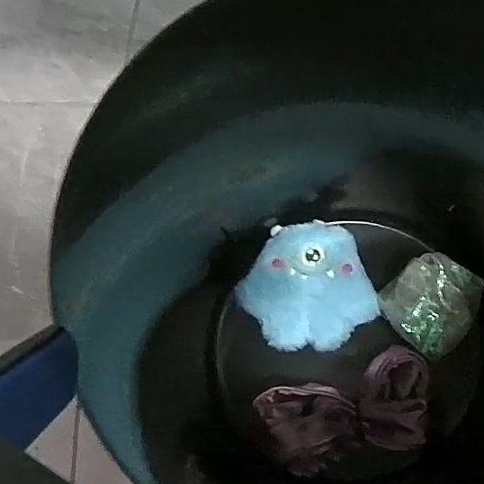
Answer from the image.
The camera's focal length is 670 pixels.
Question: In physical terms, which is narrower: the blue plush toy at (309, 286) or the green crumpled wrapper at (430, 299)?
Answer: The green crumpled wrapper.

Question: Is the green crumpled wrapper at (430, 299) sitting left or right of the dark purple scrap at (343, 413) in the photo?
Answer: Right.

Question: Right or left? Which way must the black bin at (377, 72) be moved for it to appear horizontally centred in the photo?
Answer: Left.

Question: Which vertical direction in the frame gets the black bin at (377, 72) over to the blue plush toy at (309, 286)?
Answer: Down.

Question: The dark purple scrap at (343, 413) doesn't move. Which direction in the frame, up or down, does the green crumpled wrapper at (430, 299) have to travel to reach it?
Answer: Down.

Question: Which horizontal direction does the blue plush toy at (309, 286) take toward the green crumpled wrapper at (430, 299) in this image, right or left?
Answer: Right.

